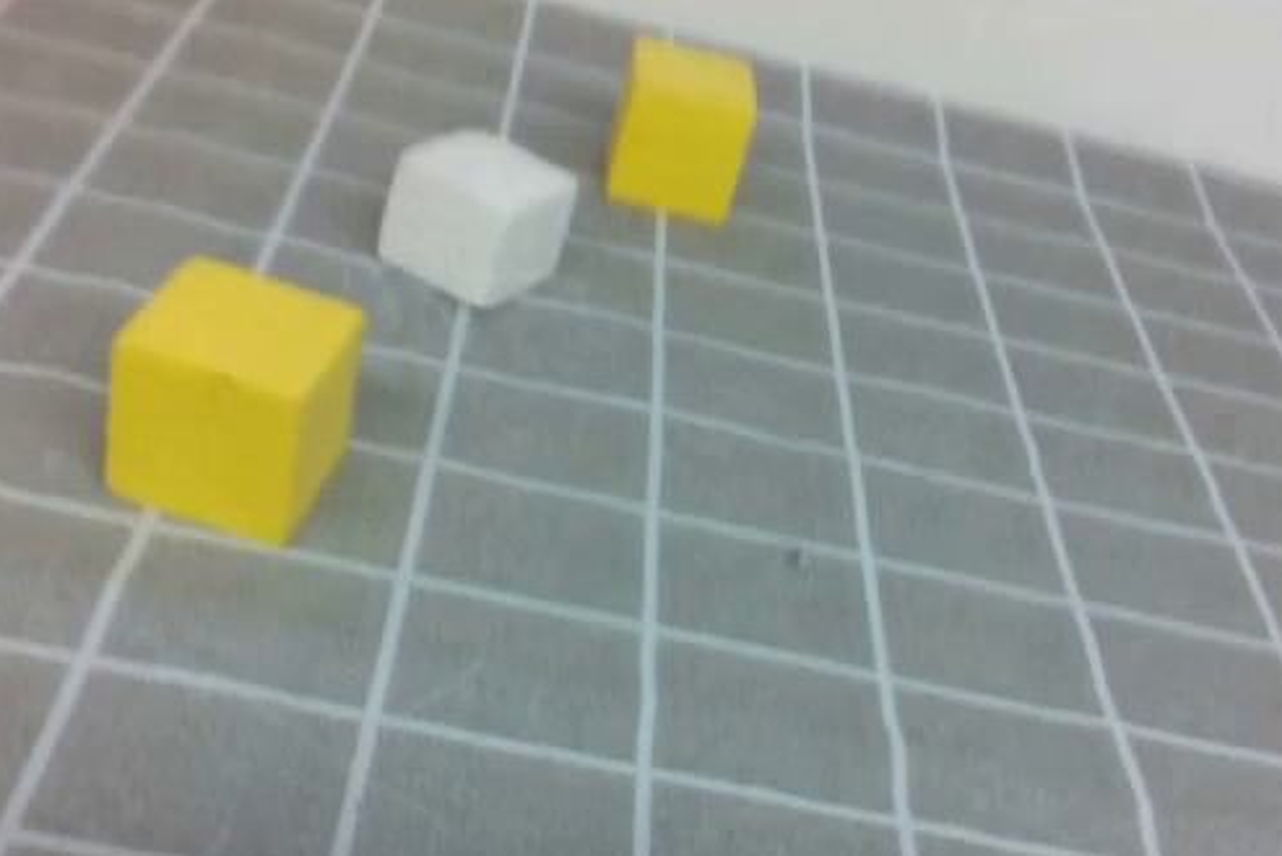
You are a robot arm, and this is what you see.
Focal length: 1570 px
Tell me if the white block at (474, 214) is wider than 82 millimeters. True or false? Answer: false
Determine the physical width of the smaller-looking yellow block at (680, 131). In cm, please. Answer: 3.8 centimeters
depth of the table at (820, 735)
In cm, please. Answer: 31.2 centimeters
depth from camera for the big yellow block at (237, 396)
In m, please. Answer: 0.288 meters
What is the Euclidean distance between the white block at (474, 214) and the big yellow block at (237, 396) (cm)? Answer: 11.5 centimeters
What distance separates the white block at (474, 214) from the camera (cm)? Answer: 38.2 centimeters
